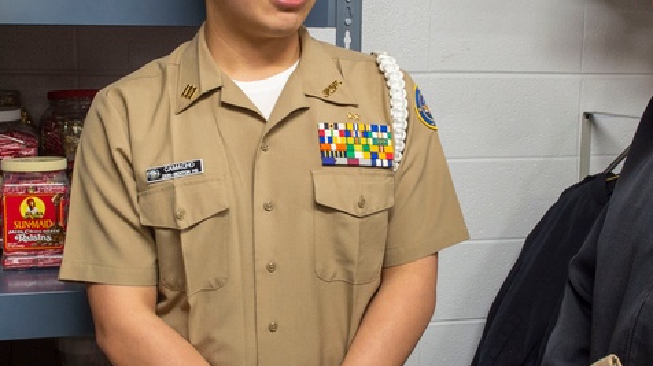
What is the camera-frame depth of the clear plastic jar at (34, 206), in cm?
184.6
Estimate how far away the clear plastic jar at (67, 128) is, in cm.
202.7
